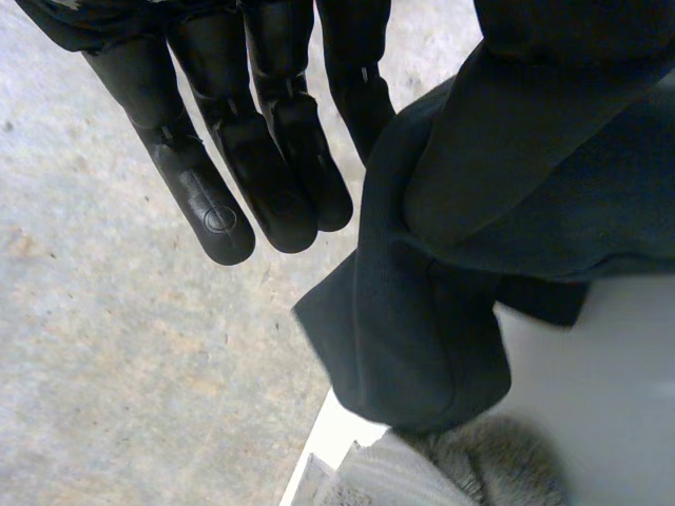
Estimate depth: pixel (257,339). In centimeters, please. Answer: Somewhere near 53.4 cm.
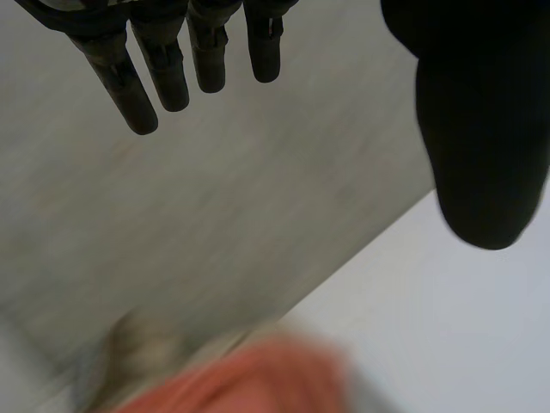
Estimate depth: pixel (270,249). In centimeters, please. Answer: Somewhere near 62.6 cm.
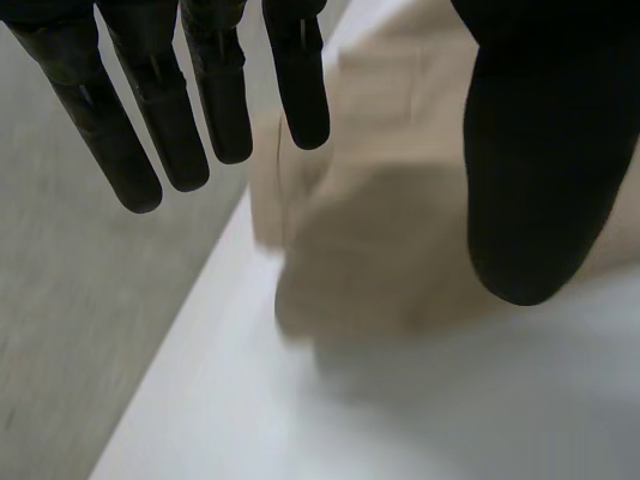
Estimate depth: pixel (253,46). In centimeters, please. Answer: Somewhere near 69.5 cm.
